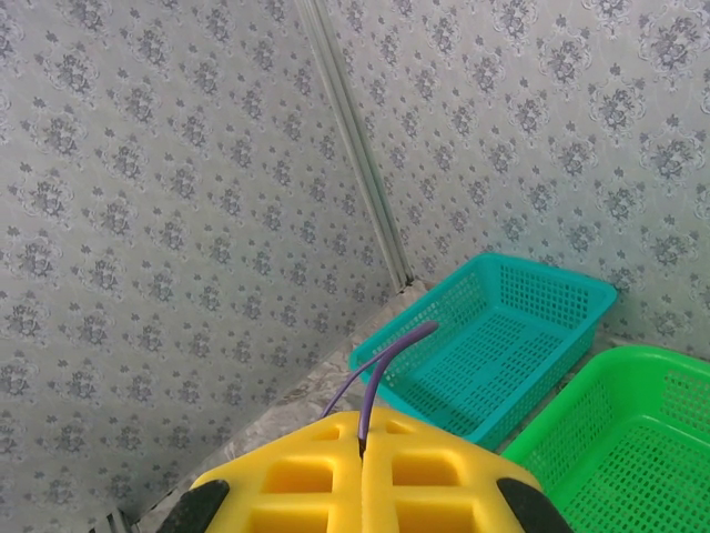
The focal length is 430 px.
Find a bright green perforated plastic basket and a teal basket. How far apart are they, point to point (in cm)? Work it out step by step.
Bright green perforated plastic basket: at (617, 449), depth ~ 53.4 cm
Teal basket: at (516, 319), depth ~ 78.5 cm
Offset in the image plane ~ 13.7 cm
Depth offset = 78.5 - 53.4 = 25.1 cm
Total distance = sqrt(offset in the image plane**2 + depth offset**2) = sqrt(13.7**2 + 25.1**2) = 28.6 cm
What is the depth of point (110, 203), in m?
0.641
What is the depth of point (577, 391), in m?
0.516
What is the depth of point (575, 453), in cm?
52.5
